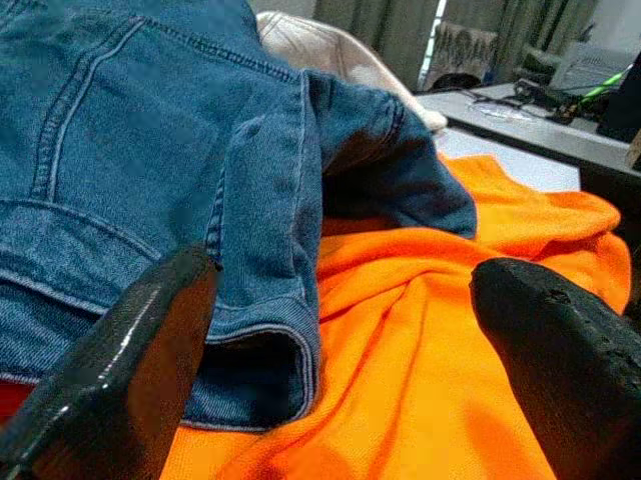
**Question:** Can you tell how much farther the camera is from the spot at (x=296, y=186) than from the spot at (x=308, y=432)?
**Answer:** Roughly 3.8 centimetres

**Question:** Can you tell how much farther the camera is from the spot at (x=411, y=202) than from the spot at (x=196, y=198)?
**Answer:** Roughly 5.8 centimetres

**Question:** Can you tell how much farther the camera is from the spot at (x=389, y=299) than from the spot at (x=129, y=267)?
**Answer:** Roughly 6.9 centimetres

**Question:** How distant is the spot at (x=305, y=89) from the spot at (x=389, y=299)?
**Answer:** Roughly 11.1 centimetres

